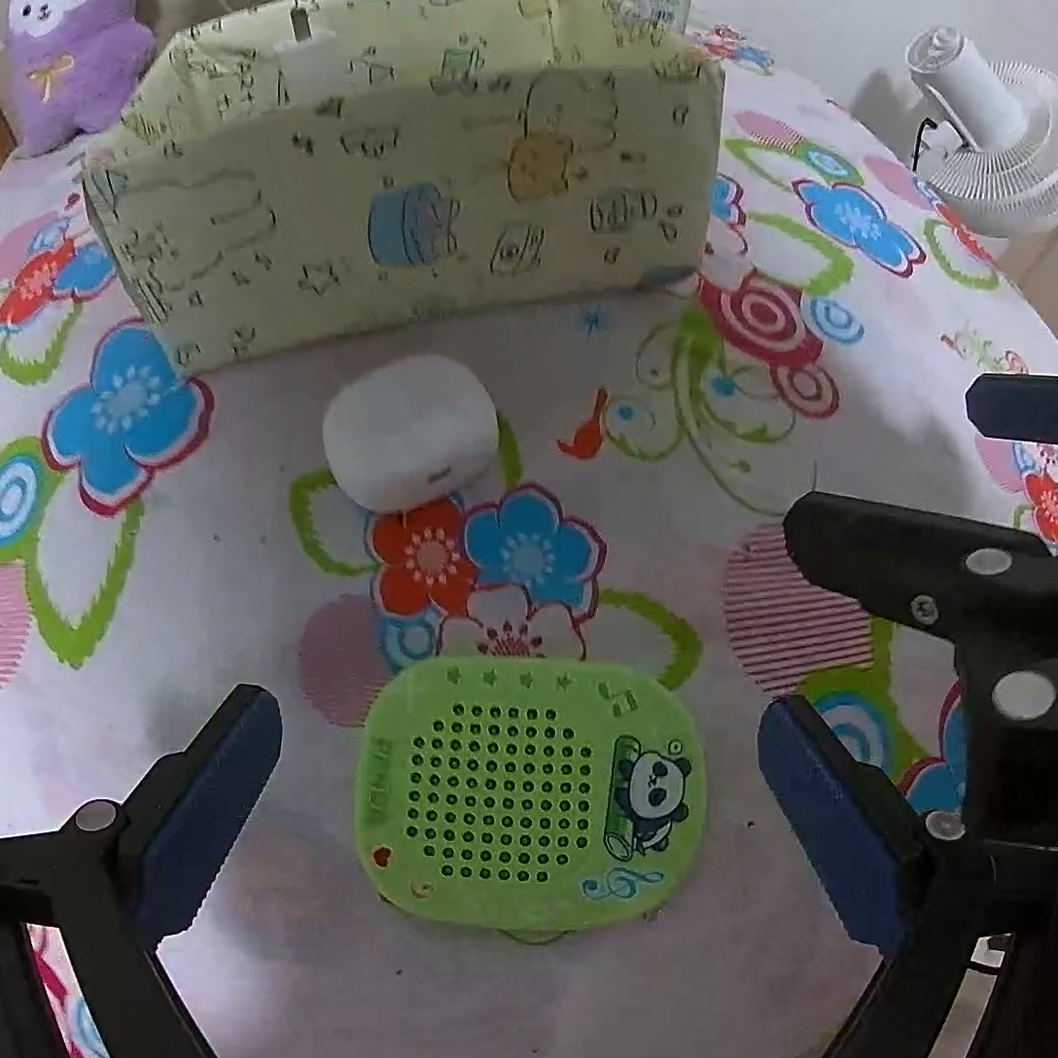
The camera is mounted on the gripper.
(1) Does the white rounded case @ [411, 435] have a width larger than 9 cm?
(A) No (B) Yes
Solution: A
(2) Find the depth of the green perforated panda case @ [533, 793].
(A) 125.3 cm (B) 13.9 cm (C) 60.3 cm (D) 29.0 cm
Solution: B
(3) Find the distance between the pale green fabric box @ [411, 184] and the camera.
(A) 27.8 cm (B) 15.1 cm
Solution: B
